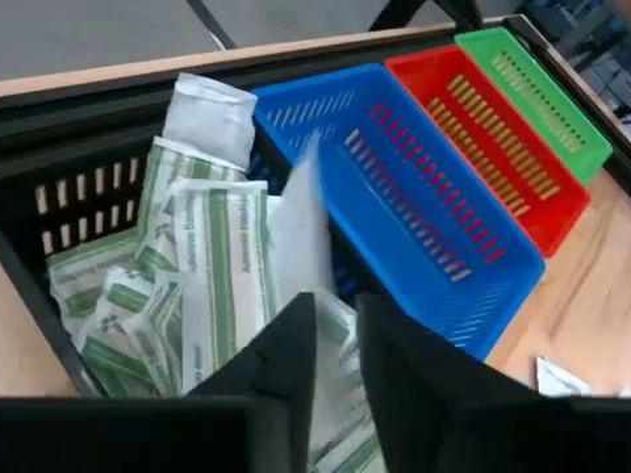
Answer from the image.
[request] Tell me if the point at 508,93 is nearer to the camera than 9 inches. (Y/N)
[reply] N
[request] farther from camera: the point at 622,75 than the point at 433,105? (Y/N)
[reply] Y
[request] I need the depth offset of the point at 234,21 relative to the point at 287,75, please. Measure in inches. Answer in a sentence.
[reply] From the camera, the point at 234,21 is more distant than the point at 287,75 by 57.6 inches.
